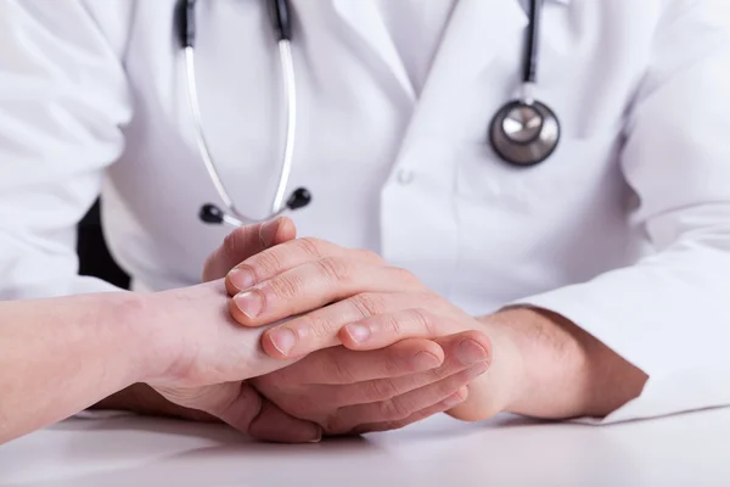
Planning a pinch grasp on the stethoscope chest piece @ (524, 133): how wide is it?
45 millimetres.
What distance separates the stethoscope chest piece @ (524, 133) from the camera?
922 millimetres.
